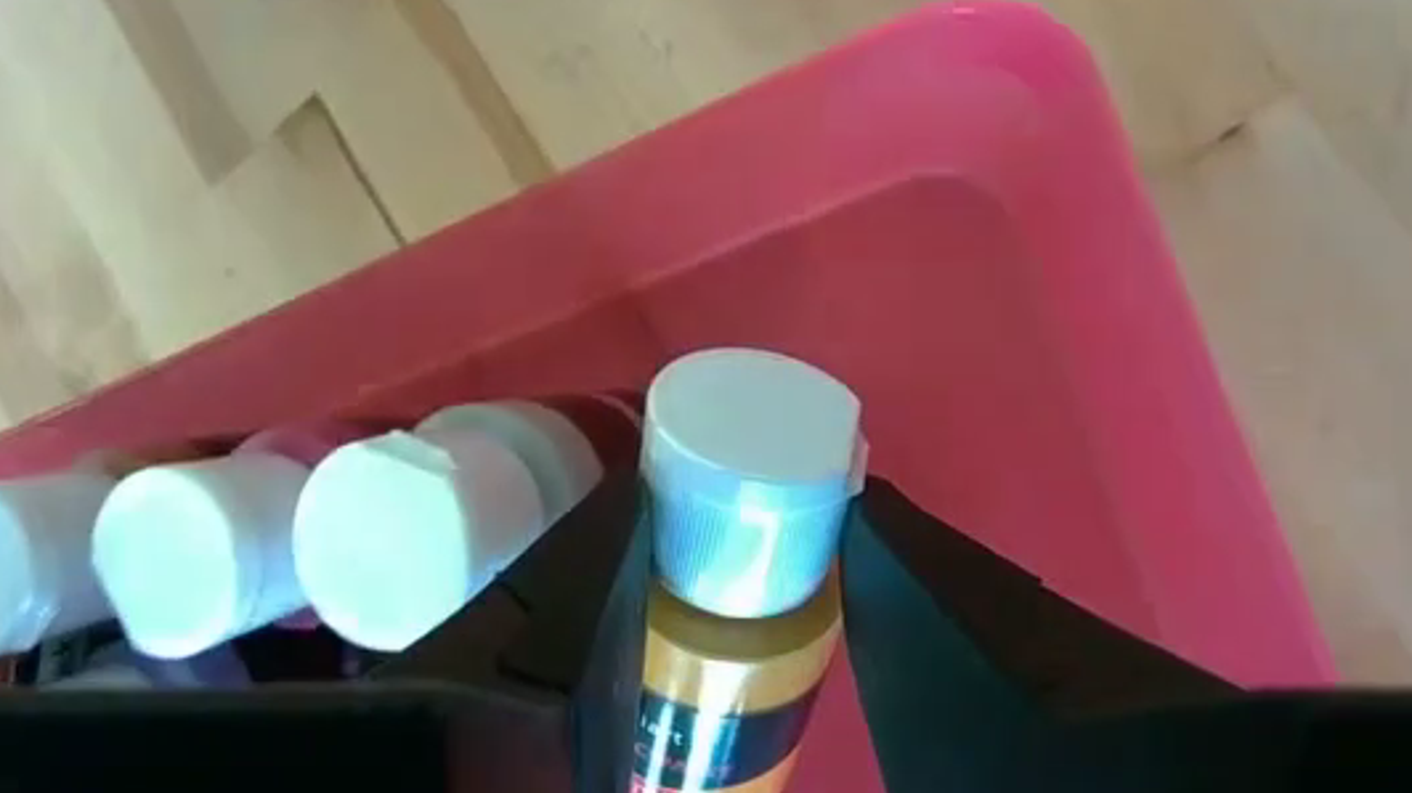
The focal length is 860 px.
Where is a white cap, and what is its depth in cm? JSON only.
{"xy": [423, 507], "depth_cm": 10.5}
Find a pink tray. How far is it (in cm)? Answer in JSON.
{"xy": [882, 221], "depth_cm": 18.6}
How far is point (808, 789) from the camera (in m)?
0.191
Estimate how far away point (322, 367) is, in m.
0.226
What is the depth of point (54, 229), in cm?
25.8
